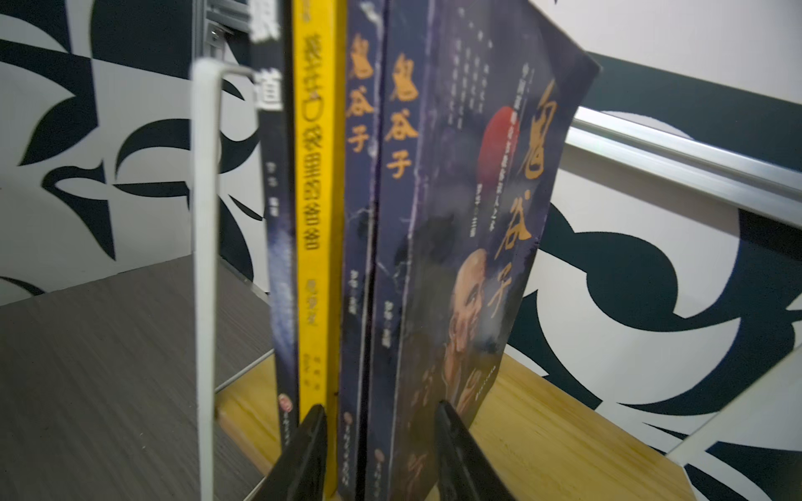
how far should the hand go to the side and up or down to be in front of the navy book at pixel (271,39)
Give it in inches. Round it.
left: 1, up: 4
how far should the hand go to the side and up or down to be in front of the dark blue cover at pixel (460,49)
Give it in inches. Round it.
right: 1, up: 4
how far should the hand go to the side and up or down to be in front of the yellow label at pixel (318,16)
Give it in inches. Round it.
left: 1, up: 4
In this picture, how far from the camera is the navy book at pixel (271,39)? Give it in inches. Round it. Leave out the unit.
3
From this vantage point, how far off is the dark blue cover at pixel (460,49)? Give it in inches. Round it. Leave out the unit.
3
